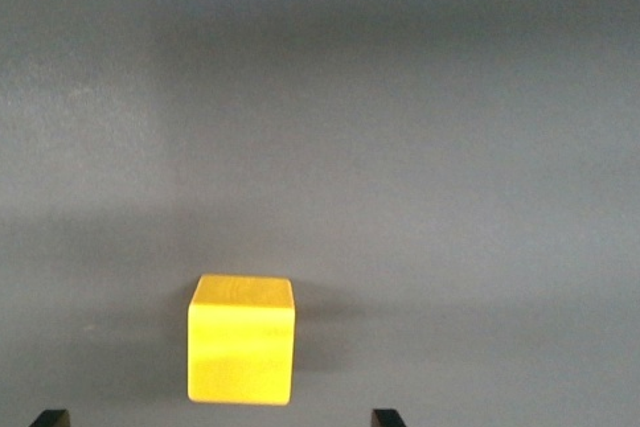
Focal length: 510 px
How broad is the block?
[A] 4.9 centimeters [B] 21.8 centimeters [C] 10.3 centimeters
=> A
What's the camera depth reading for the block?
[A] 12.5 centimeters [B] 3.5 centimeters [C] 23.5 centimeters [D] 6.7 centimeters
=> C
